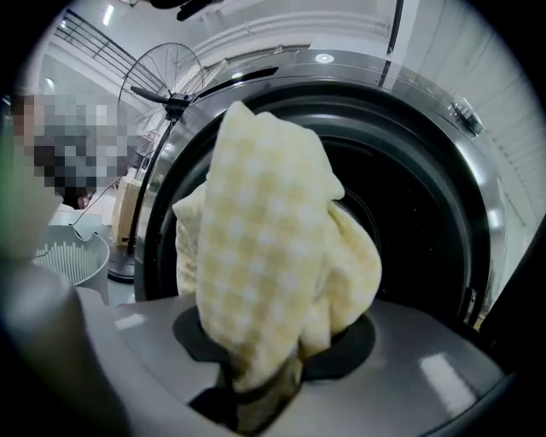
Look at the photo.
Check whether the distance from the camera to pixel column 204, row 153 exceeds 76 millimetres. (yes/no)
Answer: yes
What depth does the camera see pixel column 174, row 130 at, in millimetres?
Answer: 602 millimetres from the camera.
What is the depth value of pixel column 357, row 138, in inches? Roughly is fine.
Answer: Looks like 4 inches.
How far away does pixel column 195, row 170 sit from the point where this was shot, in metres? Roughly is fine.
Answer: Pixel column 195, row 170 sits about 0.16 metres away.
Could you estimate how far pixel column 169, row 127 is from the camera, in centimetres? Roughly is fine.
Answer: 55 centimetres or so.
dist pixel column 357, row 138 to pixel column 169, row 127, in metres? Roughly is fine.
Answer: They're about 0.95 metres apart.
